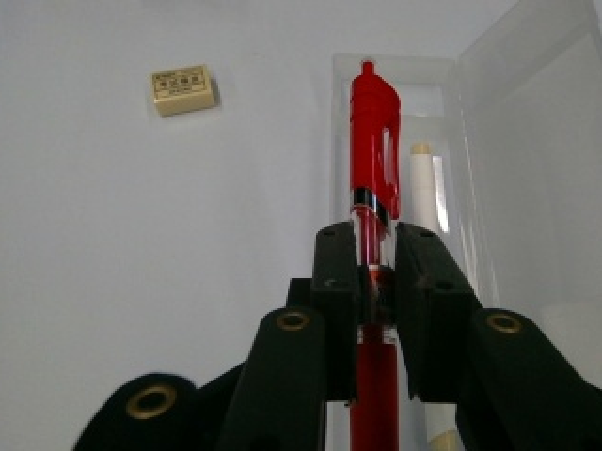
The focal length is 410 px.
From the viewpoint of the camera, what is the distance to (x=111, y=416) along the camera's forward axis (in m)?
0.055

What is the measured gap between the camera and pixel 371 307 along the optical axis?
86 mm

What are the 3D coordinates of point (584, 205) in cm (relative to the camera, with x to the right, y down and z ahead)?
(10.5, -0.7, 14.4)

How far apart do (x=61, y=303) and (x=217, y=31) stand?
0.607 ft

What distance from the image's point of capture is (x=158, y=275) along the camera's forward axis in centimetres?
20.4

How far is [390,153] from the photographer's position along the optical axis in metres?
0.099

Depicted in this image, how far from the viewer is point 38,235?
0.701ft

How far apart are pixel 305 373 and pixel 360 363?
0.032m

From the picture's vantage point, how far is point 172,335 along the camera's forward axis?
19.2 centimetres

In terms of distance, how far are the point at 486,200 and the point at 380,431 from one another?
0.163m

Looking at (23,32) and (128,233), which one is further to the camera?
(23,32)

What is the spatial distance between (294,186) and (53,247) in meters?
0.123

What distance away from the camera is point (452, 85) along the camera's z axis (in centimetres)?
24.7

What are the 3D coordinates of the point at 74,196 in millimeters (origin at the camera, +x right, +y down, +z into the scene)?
(-118, -15, 222)

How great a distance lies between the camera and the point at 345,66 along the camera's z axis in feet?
0.820

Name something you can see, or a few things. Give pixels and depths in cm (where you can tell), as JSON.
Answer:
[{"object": "red pen", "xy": [377, 132], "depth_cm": 9.9}, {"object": "white stick", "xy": [422, 188], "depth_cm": 20.5}, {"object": "open clear case", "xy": [538, 188]}]

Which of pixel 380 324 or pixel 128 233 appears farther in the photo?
pixel 128 233

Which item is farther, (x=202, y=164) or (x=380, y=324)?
(x=202, y=164)
